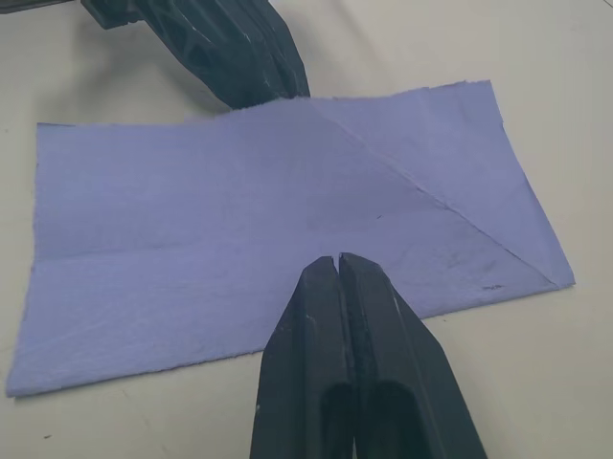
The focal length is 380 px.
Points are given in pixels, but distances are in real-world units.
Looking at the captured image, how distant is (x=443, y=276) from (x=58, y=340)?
0.10m

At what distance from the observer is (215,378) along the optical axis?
0.296 ft

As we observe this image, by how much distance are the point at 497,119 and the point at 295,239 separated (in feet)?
0.32

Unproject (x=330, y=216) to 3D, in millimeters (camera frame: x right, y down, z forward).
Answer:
(7, -3, 116)

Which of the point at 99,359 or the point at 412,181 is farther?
the point at 412,181

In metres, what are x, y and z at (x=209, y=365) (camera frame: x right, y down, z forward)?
(-0.024, 0.034, 0.092)

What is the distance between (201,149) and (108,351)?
67 mm

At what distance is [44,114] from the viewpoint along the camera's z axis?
139 mm

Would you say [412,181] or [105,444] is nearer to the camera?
[105,444]

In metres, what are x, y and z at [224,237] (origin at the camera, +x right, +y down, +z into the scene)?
(-0.024, 0.003, 0.110)

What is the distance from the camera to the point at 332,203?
11.8 centimetres

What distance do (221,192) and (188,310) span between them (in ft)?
0.12

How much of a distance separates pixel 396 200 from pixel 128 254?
3.21 inches

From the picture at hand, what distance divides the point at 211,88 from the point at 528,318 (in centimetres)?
12.7

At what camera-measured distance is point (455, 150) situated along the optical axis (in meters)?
0.13

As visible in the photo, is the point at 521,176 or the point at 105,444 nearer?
the point at 105,444

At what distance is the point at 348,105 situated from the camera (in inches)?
5.44

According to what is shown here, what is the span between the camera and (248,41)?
11.9 centimetres

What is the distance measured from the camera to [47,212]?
0.11 meters

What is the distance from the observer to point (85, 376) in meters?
0.09

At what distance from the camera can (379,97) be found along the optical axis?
147 mm
